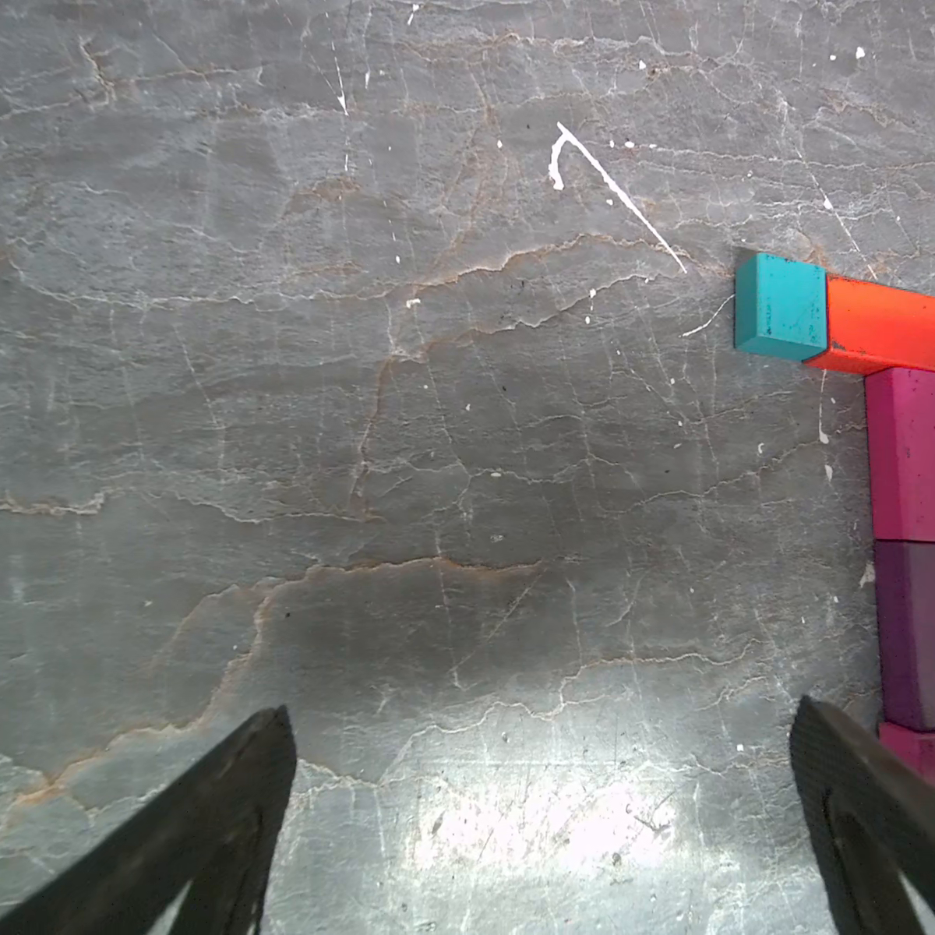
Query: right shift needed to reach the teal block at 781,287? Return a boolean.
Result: true
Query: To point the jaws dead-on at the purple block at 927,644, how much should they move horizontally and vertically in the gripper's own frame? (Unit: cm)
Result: right: 13.5, then down: 5.3
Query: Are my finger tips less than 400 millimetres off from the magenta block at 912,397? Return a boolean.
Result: true
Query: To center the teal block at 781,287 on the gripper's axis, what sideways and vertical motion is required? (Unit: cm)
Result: right: 8.7, then up: 5.1
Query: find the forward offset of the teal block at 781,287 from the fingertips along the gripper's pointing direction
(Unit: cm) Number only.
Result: 13.2
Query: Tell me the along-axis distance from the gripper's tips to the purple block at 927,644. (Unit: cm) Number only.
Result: 7.2
